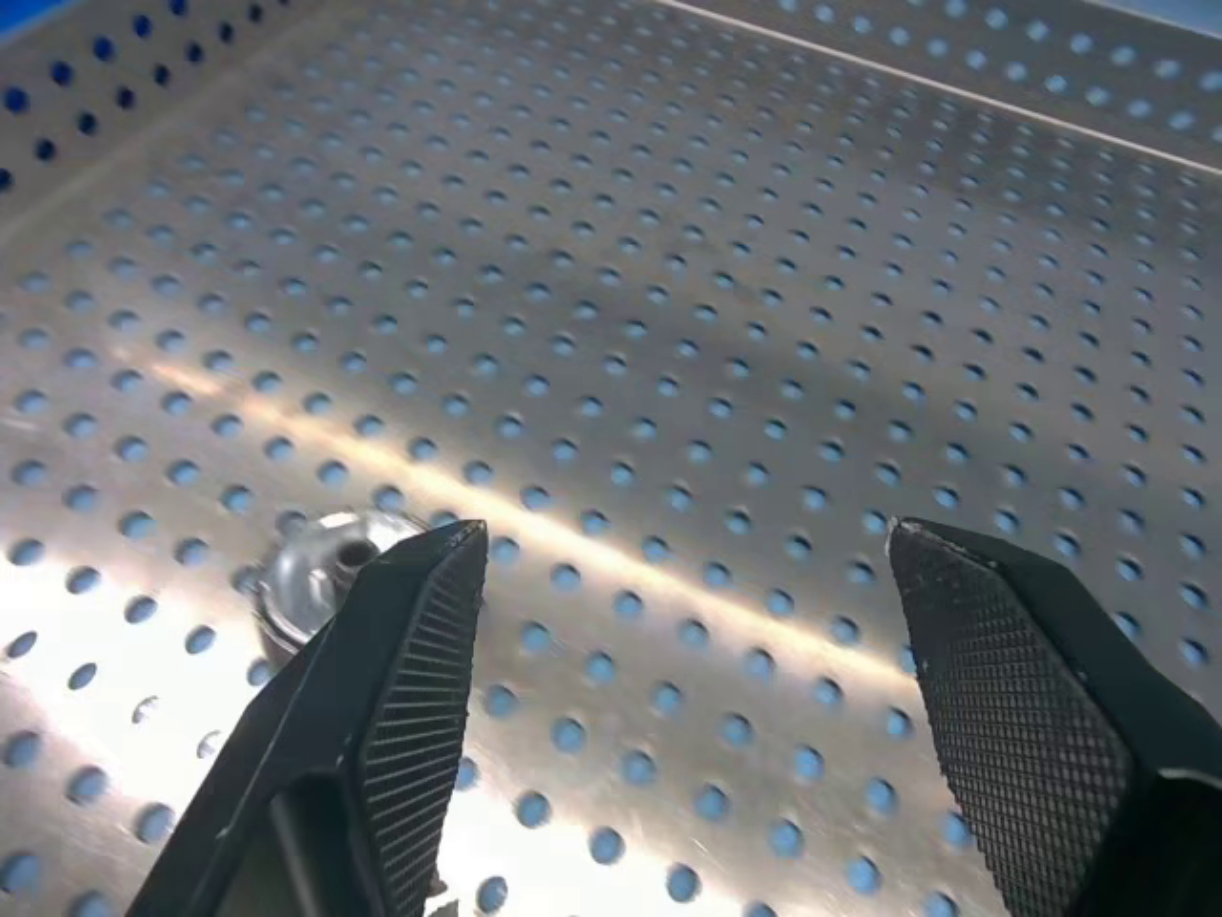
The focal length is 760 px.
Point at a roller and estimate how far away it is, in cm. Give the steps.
Location: (327, 570)
Edge pixels: (259, 624), (378, 511)
Apparent size = sqrt((378 - 259)^2 + (624 - 511)^2) = 164 px
Physical size ≈ 4.3 cm
Distance = focal length * physical size / apparent size = 760 * 4.3 / 164 = 19.9 cm
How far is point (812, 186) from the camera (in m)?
0.331
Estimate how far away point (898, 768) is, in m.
0.191
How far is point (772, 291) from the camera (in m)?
0.292
